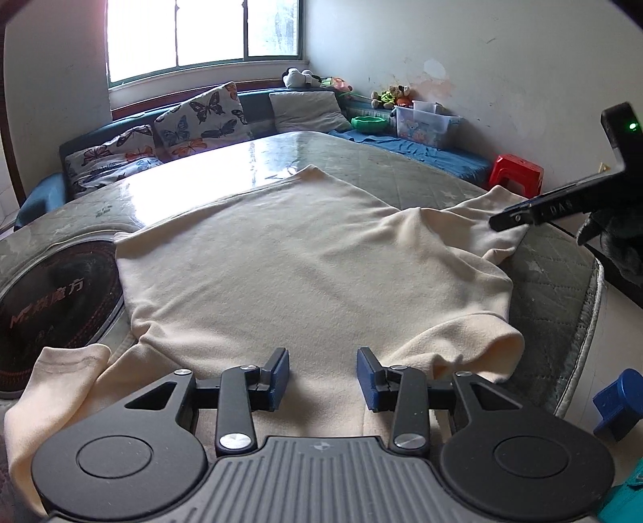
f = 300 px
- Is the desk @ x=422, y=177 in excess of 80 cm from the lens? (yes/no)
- no
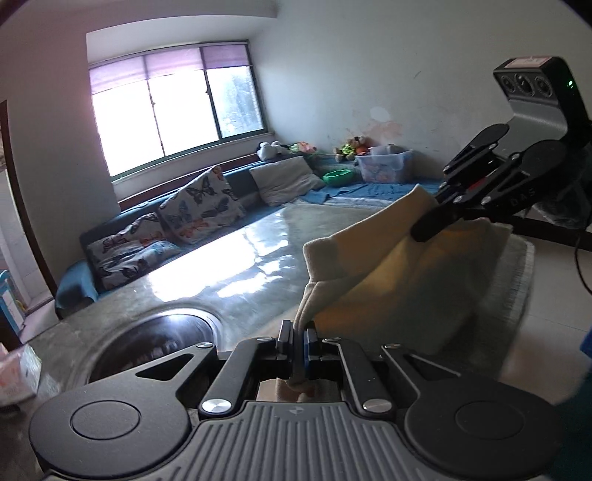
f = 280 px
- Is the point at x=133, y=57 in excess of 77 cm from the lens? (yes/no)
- yes
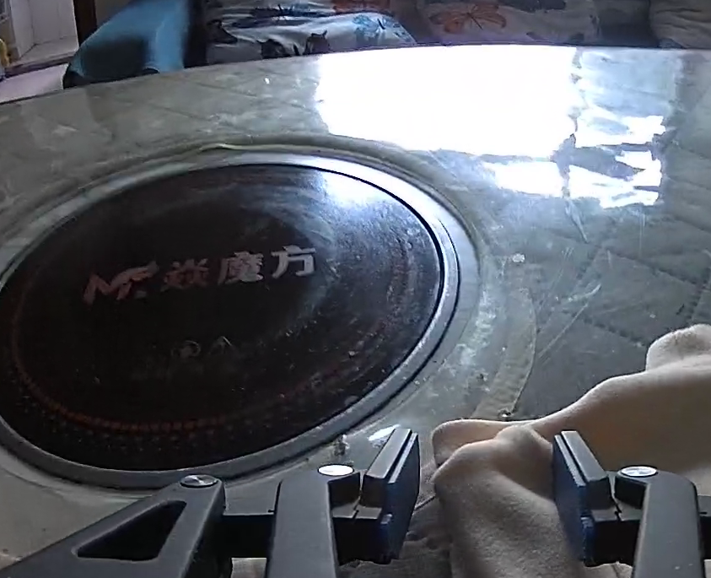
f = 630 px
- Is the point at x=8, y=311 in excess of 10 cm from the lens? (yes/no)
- yes
